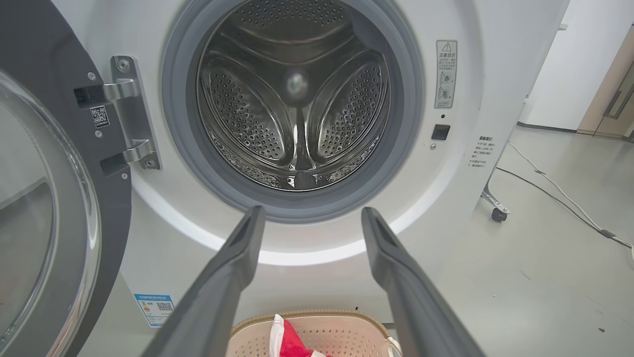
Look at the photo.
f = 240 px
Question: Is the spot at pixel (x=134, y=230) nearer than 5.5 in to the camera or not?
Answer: no

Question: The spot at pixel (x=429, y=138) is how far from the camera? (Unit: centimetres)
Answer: That's 32.7 cm.

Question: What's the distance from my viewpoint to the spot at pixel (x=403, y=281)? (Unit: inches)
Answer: 2.5 in or so.

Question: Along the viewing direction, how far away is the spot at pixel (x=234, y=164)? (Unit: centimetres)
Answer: The depth is 39.2 cm.

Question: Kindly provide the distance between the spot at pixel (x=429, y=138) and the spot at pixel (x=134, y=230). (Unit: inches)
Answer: I get 17.1 in.

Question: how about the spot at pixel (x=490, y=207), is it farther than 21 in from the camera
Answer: yes

